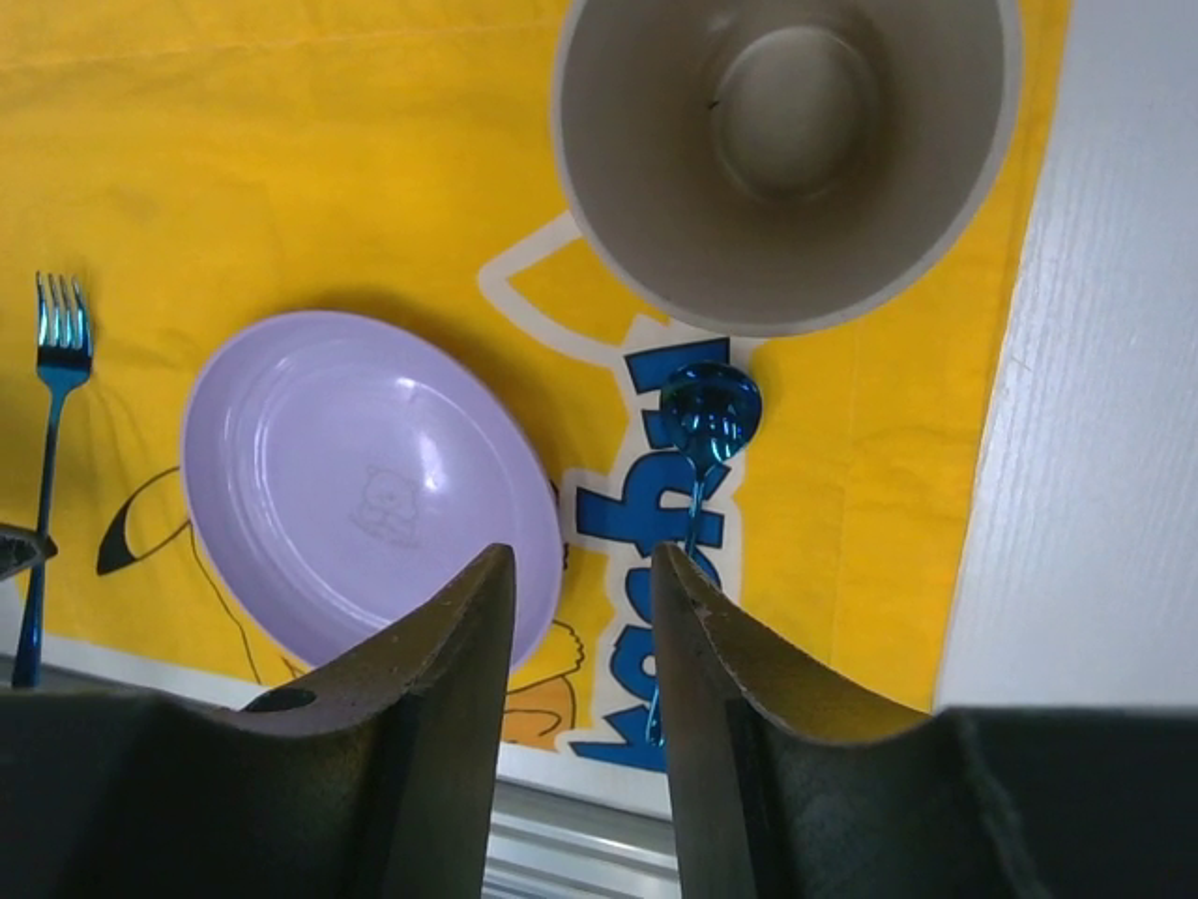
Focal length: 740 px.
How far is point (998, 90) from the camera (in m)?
0.128
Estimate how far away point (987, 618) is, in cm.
29.9
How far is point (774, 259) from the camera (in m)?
0.204
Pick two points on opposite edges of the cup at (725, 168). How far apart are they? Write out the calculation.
Real size ≈ 8.4 cm
Edge pixels: (558, 168), (996, 168)
Size in pixels = 996 − 558 = 438 px
